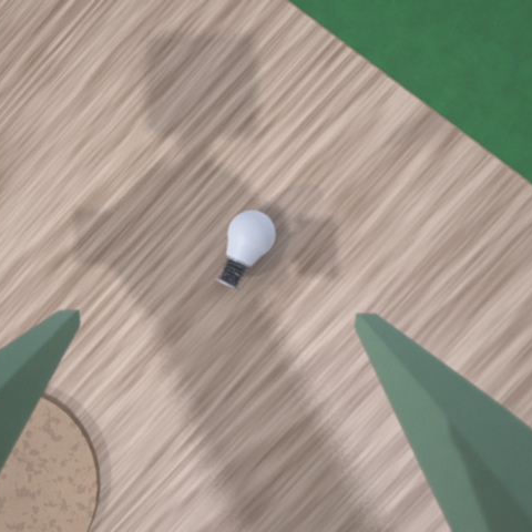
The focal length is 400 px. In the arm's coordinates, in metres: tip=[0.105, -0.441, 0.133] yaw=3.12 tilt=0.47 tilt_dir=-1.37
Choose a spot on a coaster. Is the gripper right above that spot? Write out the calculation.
Coaster: at (44, 478)
Spot straight below the gripper: (237, 312)
Gap right in the picture ≈ -0.089 m
Gap up in the picture ≈ -0.078 m
Picture right, in the arm's axes = (cos(yaw), sin(yaw)) = (cos(3.12), sin(3.12)) = (-1.000, 0.022)
Picture up, in the arm's axes = (-sin(yaw), cos(yaw)) = (-0.022, -1.000)
Move = gap right × picture right + gap up × picture up = -0.089 × (-1.000, 0.022) + (-0.078) × (-0.022, -1.000) = (0.091, 0.076) m
New position = tip + move = (0.105, -0.441) + (0.091, 0.076) = (0.196, -0.365) m
Length of the move = √(0.091² + 0.076²) = 0.119 m
Lined up (within 0.02 m)? 0.119 ≥ 0.02, so no
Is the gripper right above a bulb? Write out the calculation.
Bulb: at (246, 245)
Spot straight below the gripper: (237, 312)
Gap right in the picture ≈ 0.005 m
Gap up in the picture ≈ 0.029 m
Picture right, in the arm's axes = (cos(yaw), sin(yaw)) = (cos(3.12), sin(3.12)) = (-1.000, 0.022)
Picture up, in the arm's axes = (-sin(yaw), cos(yaw)) = (-0.022, -1.000)
Move = gap right × picture right + gap up × picture up = 0.005 × (-1.000, 0.022) + 0.029 × (-0.022, -1.000) = (-0.006, -0.029) m
New position = tip + move = (0.105, -0.441) + (-0.006, -0.029) = (0.099, -0.470) m
Length of the move = √((-0.006)² + (-0.029)²) = 0.030 m
Lined up (within 0.02 m)? 0.030 ≥ 0.02, so no
